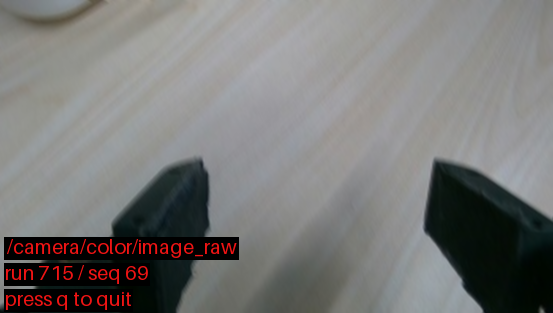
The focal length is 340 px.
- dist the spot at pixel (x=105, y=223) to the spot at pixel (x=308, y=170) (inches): 3.3
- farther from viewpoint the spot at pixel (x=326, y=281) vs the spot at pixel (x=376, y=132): spot at pixel (x=376, y=132)
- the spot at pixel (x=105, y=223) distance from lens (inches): 5.3
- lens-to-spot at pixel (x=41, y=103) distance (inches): 6.1
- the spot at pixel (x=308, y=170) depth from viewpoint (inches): 5.9
